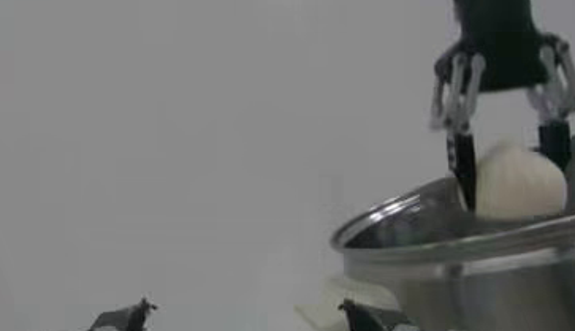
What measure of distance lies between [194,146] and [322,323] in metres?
0.39

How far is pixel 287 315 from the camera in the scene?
2.204ft

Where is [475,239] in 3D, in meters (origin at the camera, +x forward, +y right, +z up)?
(0.263, 0.090, -0.036)

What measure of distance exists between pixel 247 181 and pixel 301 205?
0.248ft

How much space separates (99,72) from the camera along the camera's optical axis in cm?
62.5

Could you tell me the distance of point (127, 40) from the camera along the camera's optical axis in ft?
2.07

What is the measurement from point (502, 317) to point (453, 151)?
15.4 cm

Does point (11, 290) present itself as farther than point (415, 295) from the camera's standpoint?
Yes

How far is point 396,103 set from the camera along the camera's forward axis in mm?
697

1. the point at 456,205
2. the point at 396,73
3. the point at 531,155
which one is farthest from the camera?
the point at 396,73

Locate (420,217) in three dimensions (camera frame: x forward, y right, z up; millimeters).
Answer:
(454, 110, -44)

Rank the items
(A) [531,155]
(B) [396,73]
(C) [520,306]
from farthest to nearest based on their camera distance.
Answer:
(B) [396,73]
(A) [531,155]
(C) [520,306]

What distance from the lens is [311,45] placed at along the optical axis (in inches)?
26.65

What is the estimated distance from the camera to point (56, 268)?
0.61 meters

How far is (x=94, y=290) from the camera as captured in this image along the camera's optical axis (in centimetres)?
62.3

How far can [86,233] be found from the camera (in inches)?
24.46

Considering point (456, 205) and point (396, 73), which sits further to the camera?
point (396, 73)

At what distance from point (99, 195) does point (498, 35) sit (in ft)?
1.53

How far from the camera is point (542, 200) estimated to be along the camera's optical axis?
0.37 m

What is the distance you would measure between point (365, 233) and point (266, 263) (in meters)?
0.28

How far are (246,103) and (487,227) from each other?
1.153ft

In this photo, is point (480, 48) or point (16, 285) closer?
point (480, 48)

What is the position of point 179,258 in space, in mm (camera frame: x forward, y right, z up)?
(644, -137, -118)
